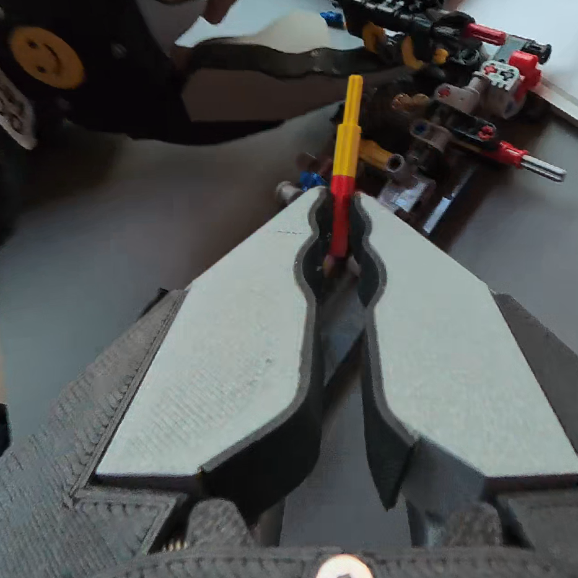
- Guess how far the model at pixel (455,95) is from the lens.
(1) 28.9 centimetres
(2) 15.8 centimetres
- 2
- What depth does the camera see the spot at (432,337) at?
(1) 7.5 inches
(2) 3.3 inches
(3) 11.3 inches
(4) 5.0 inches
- 2
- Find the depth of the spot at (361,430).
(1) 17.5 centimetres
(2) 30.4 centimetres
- 1
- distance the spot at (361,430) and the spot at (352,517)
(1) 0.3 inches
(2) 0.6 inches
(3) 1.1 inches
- 3
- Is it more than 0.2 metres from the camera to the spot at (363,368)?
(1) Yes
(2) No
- 2
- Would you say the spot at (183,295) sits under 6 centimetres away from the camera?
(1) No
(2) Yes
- 1
